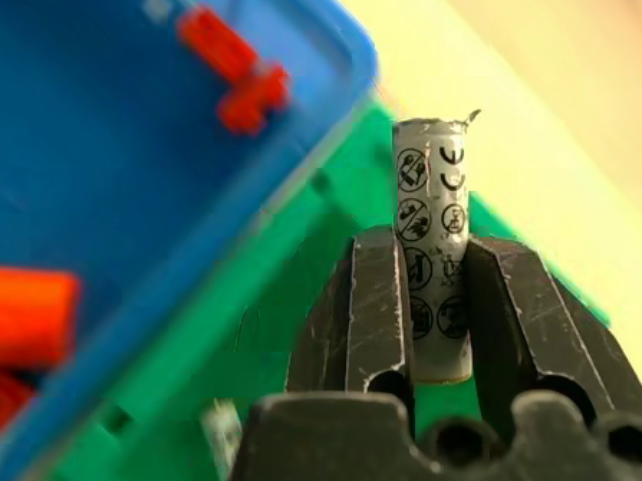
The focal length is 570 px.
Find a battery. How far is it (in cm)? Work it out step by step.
Location: (427, 200)
Edge pixels: (435, 118), (435, 382)
Span in pixels = 382 − 118 = 264 px
Physical span ≈ 4.8 cm
Distance = focal length × physical span / span in pixels = 570 × 4.8 / 264 = 10.4 cm
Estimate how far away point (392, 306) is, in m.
0.073
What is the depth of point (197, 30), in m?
0.214
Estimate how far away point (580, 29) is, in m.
0.355
